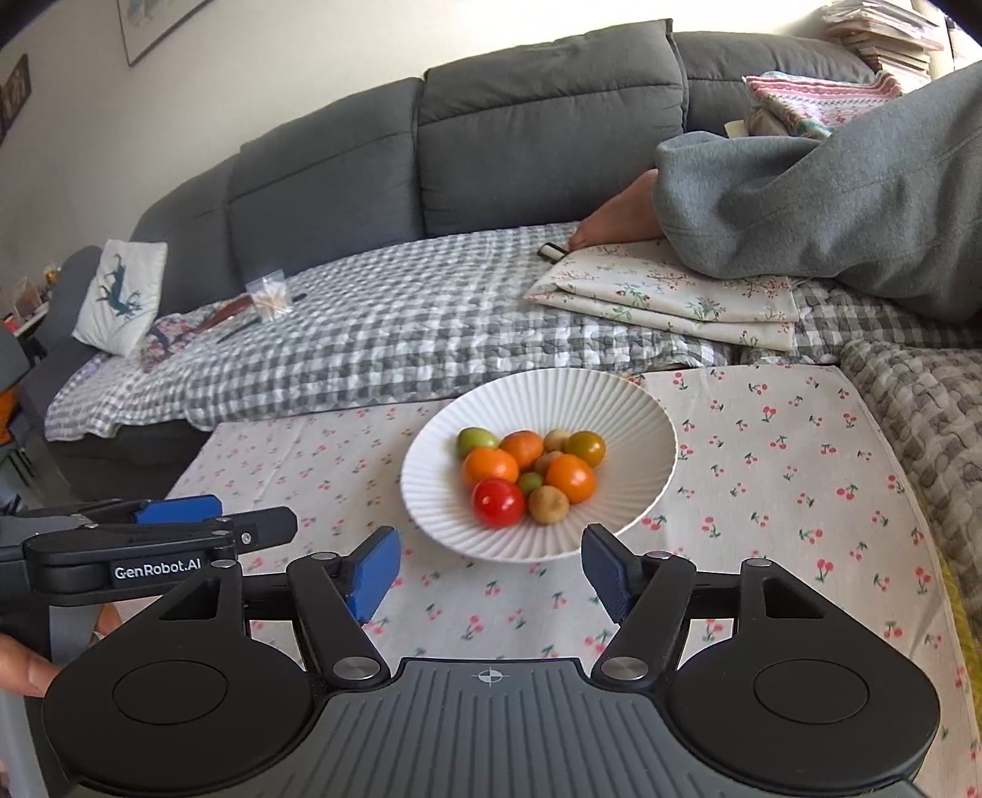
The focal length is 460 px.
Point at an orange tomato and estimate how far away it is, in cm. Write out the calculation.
Pixel: (571, 475)
Opposite edges: (552, 462), (592, 494)
Span in the image = √((592 − 552)² + (494 − 462)²) = 51 px
Actual span ≈ 3.8 cm
Distance from the camera = focal length × actual span ÷ span in the image = 460 × 3.8 ÷ 51 = 34.3 cm
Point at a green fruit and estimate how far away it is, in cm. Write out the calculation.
Pixel: (472, 439)
Opposite edges: (456, 446), (493, 434)
Span in the image = √((493 − 456)² + (446 − 434)²) = 39 px
Actual span ≈ 3.3 cm
Distance from the camera = focal length × actual span ÷ span in the image = 460 × 3.3 ÷ 39 = 38.9 cm
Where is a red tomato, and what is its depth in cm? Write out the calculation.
Pixel: (496, 499)
Opposite edges: (471, 503), (525, 503)
Span in the image = 525 − 471 = 54 px
Actual span ≈ 3.7 cm
Distance from the camera = focal length × actual span ÷ span in the image = 460 × 3.7 ÷ 54 = 31.5 cm
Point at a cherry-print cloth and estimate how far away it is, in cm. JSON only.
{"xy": [785, 472], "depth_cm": 30.7}
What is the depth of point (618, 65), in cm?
69.1
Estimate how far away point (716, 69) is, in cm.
66.0
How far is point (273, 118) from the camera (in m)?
1.072
